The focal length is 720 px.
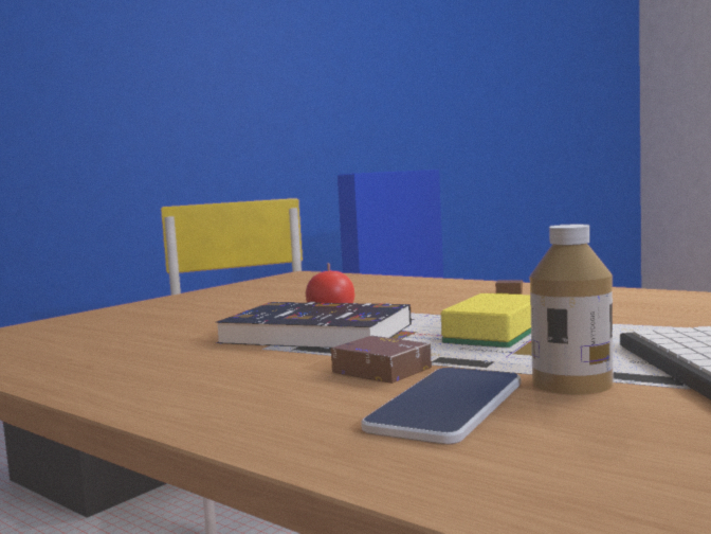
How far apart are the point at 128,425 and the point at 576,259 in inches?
14.35

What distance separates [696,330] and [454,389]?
10.75 inches

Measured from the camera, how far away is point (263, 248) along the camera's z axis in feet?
7.31

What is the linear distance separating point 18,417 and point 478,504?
447 mm

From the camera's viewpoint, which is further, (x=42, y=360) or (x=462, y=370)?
(x=42, y=360)

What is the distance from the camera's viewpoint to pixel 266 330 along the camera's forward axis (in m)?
0.78

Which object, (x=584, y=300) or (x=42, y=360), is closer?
(x=584, y=300)

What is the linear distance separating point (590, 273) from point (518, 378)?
0.10 m

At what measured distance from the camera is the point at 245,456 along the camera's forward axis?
468mm

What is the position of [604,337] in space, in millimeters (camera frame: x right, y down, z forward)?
(192, 54, 557)

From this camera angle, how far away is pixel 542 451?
449 millimetres

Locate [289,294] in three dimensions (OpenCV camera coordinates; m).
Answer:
(-0.106, 0.043, 1.146)

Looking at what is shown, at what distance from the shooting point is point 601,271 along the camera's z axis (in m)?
0.55

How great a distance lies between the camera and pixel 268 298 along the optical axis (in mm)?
1115

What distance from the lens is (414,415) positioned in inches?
19.86

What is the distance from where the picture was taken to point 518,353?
69.2 centimetres

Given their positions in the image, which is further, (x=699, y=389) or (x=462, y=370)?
(x=462, y=370)
